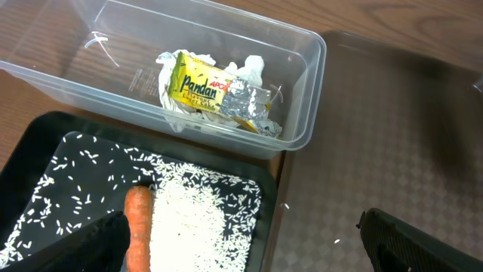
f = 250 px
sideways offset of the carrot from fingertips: 108 millimeters to the left
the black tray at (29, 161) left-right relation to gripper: left
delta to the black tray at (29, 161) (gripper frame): 228 millimeters to the left, 66 millimeters down, 149 millimeters forward
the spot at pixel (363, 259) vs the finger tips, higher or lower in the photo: lower
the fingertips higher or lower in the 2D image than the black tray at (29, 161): lower
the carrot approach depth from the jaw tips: 125 millimeters
